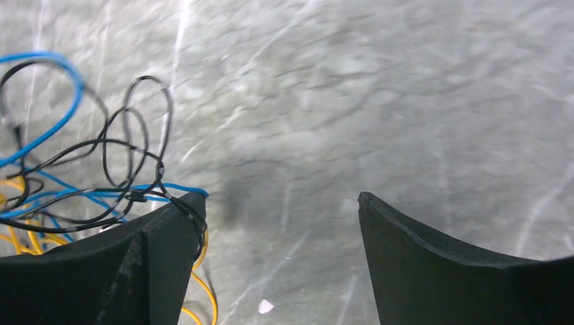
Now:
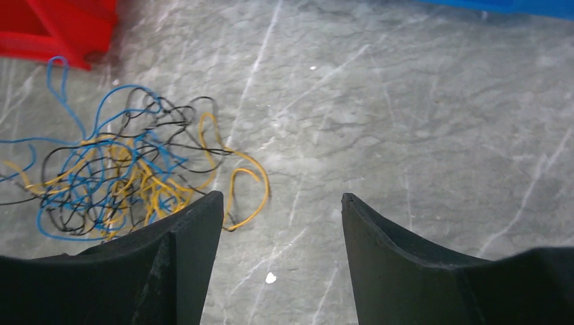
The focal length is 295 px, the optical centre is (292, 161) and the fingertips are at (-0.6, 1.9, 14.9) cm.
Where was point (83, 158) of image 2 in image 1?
out of view
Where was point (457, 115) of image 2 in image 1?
[499, 47]
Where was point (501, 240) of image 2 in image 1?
[553, 204]
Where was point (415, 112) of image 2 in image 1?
[445, 48]
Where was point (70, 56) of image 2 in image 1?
out of view
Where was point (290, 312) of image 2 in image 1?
out of view
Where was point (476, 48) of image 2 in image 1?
out of view
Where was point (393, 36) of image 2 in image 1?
out of view
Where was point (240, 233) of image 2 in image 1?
[211, 256]
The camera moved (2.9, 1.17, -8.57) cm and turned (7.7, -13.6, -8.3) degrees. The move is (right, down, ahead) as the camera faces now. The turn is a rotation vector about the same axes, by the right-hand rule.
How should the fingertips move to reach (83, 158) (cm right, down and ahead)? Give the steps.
Same point in image 1: out of view, so can't triangulate
Depth by eye ≈ 30.5 cm
Right of the camera ≈ -21.9 cm
Down from the camera ≈ -0.3 cm
Offset = (right, down, depth) - fingertips = (-21.9, -0.3, 30.5) - (-0.6, 1.9, 14.9) = (-21.3, -2.2, 15.6) cm
Would the fingertips close on that exact spot? no
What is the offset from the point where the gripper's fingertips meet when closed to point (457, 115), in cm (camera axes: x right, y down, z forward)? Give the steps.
Same point in image 1: (499, 47)
Lens distortion: small
With the camera's turn undone = (499, 47) rotated by (-7.7, 13.6, 8.3) degrees = (630, 111)
Disparity in x = 630 - 457 = 173 px
Pixels from centre = 630 - 292 = 338 px
Depth = (focal length · move right - pixels from centre · move ahead) / disparity = (295 · 2.9 - 338 · (-8.57)) / 173 = (855.5 - (-2896.66)) / 173 = 3752.16 / 173 = 21.7 cm
Right of the camera ≈ 12.3 cm
Down from the camera ≈ -3.4 cm
Offset = (right, down, depth) - fingertips = (12.3, -3.4, 21.7) - (-0.6, 1.9, 14.9) = (12.9, -5.3, 6.8) cm
Would the fingertips close on that exact spot? no
